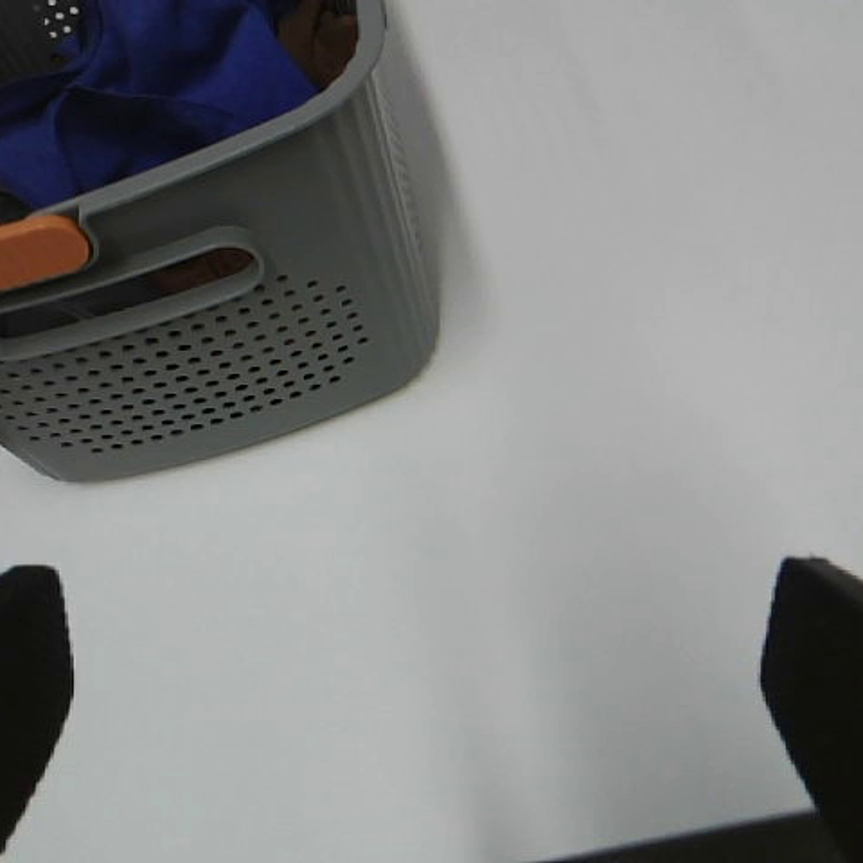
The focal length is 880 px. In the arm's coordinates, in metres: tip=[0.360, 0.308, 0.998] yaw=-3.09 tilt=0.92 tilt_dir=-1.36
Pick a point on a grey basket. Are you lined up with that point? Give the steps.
Grey basket: pixel (205, 360)
Where the gripper would land if lowered vertically: (539, 825)
Offset right in the image: about -0.131 m
Offset up in the image: about 0.179 m
Image right, in the arm's axes = (cos(yaw), sin(yaw)) = (cos(-3.09), sin(-3.09)) = (-0.999, -0.052)
Image up, in the arm's axes = (-sin(yaw), cos(yaw)) = (0.052, -0.999)
Move = offset right * image right + offset up * image up = -0.131 * (-0.999, -0.052) + 0.179 * (0.052, -0.999) = (0.140, -0.172) m
Target = tip + move = (0.360, 0.308) + (0.140, -0.172) = (0.500, 0.136) m
Distance to move = sqrt(0.140^2 + (-0.172)^2) = 0.222 m
Lined up (within 0.02 m)? 0.222 >= 0.02, so no
